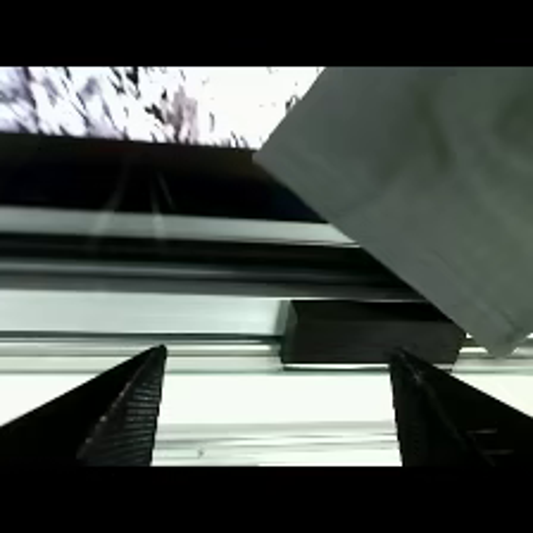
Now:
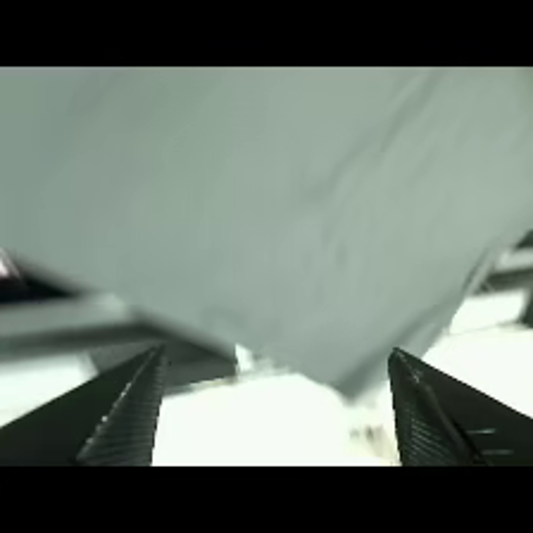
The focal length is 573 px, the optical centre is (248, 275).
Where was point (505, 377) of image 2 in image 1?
out of view
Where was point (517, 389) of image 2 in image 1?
out of view
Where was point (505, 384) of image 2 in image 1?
out of view
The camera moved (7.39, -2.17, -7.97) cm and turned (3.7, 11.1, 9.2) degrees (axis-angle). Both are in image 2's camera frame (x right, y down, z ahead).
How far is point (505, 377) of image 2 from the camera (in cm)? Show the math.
Match in image 1: out of view, so can't triangulate
Depth by eye ~ 56.6 cm
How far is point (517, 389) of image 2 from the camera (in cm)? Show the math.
Match in image 1: out of view, so can't triangulate
Depth by eye ~ 58.3 cm
